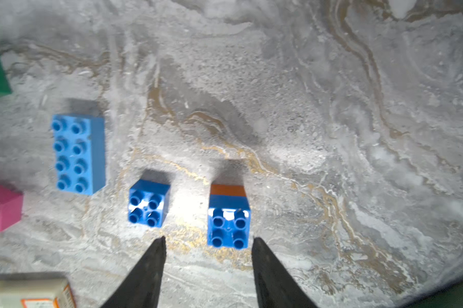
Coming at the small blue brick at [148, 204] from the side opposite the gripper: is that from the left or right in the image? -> Left.
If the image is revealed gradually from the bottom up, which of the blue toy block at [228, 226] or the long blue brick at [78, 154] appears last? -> The long blue brick.
